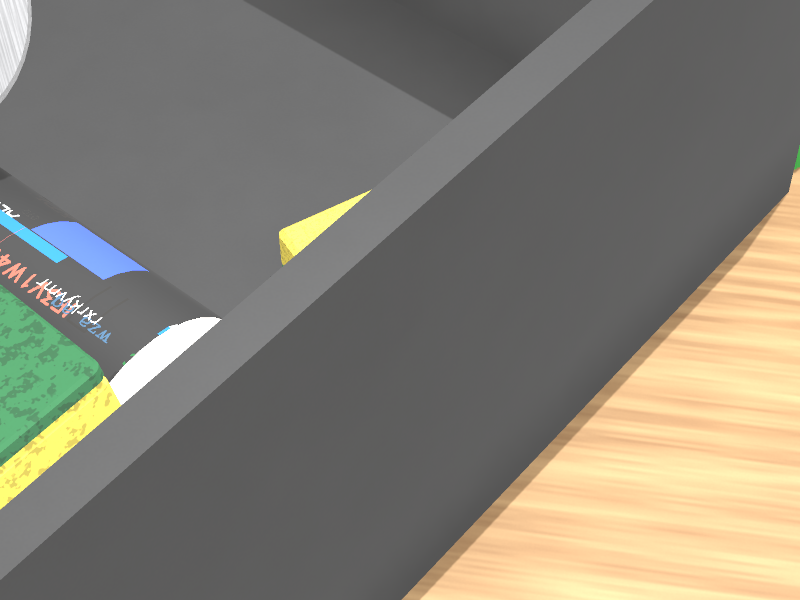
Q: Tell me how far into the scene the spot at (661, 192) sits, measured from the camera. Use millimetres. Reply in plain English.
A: Somewhere near 534 millimetres.
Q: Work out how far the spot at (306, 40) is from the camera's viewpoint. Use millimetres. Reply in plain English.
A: Close to 696 millimetres.
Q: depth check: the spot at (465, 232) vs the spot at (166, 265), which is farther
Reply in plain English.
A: I'd go with the spot at (166, 265).
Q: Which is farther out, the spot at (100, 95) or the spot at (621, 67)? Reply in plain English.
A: The spot at (100, 95), I'd say.
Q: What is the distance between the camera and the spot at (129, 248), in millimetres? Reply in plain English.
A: That's 624 millimetres.
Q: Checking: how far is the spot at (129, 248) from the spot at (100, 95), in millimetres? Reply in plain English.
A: ~83 millimetres
